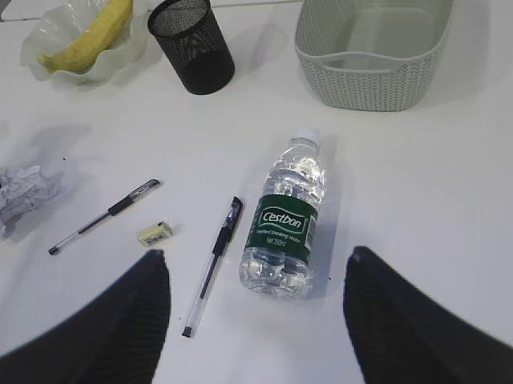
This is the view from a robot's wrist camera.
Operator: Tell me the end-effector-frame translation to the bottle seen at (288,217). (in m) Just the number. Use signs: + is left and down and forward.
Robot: [-0.035, 0.105, 0.204]
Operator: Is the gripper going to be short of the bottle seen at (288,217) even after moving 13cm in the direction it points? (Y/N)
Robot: Y.
